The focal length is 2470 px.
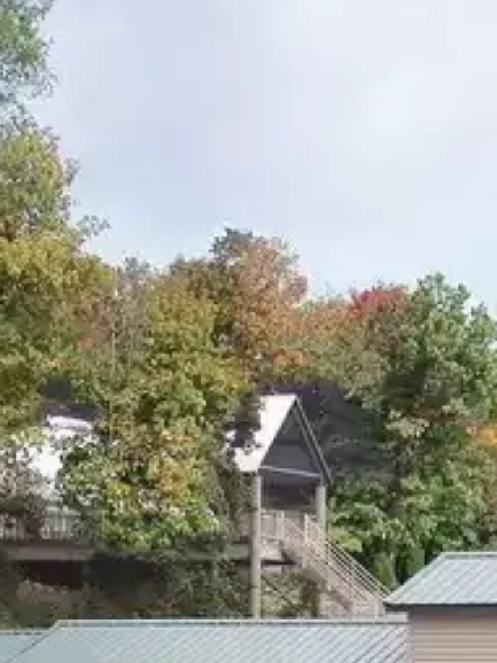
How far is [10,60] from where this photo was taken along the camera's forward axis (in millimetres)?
58784

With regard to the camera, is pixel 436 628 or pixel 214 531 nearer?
pixel 436 628

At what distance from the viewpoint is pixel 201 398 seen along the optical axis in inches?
2436

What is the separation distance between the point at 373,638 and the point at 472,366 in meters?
25.2

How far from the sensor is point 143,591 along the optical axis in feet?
210

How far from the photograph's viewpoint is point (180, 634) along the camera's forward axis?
153 ft

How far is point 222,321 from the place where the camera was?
67.6 metres

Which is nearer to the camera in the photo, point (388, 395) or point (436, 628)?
point (436, 628)

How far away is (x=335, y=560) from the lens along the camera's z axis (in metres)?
65.8

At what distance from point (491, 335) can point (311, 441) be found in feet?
20.2

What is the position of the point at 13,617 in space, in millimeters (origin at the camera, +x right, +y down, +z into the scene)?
(-5834, 7088, 61129)

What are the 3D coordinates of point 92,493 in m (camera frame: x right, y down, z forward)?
(-3.85, 3.98, 60.83)

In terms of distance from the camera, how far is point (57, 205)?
6147cm

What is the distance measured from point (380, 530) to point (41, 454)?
36.6 feet

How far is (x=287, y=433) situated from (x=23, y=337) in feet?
35.0

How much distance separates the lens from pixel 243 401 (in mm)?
64605

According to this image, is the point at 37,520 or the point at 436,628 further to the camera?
the point at 37,520

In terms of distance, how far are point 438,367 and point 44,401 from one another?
11537 millimetres

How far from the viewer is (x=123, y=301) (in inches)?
2487

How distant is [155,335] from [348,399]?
9962 millimetres

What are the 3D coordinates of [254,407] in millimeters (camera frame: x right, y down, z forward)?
(169, 2007, 64913)
